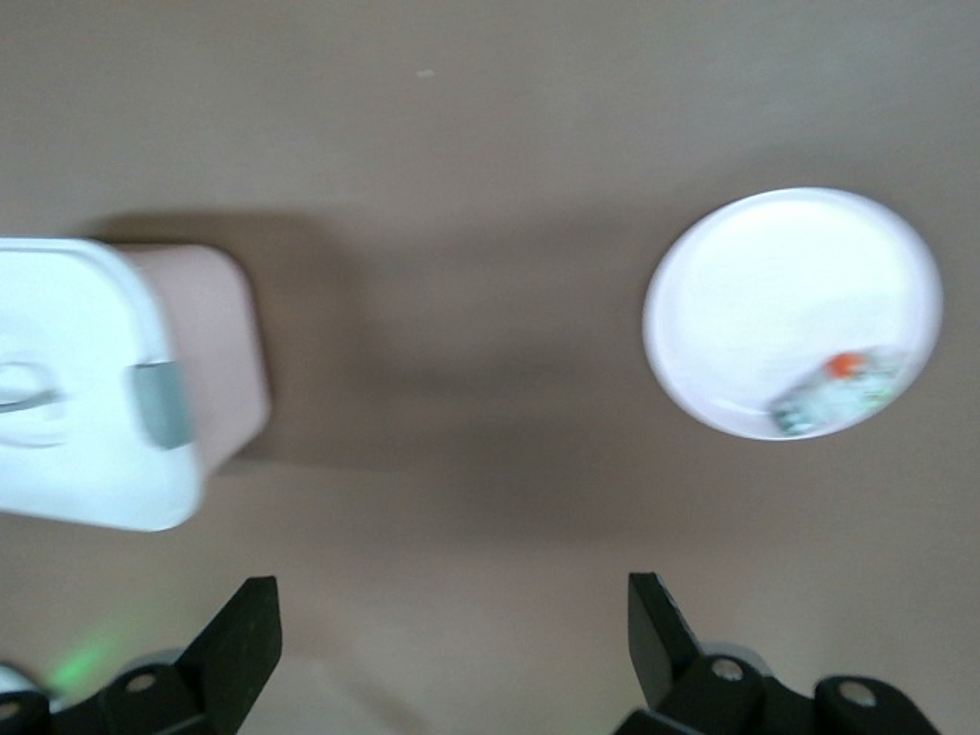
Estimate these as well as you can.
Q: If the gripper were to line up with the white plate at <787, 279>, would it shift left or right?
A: Right, judging by the image.
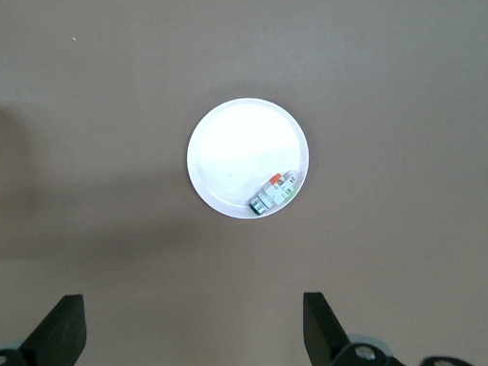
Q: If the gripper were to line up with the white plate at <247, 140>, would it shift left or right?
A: Right, judging by the image.
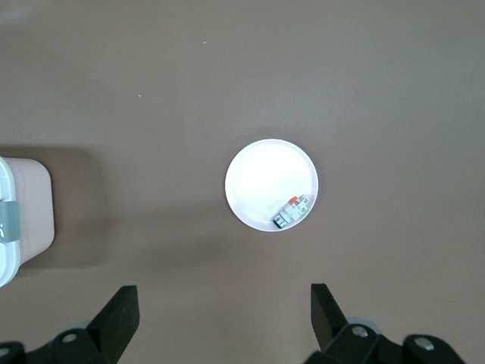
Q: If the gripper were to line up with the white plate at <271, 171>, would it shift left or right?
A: Right, judging by the image.
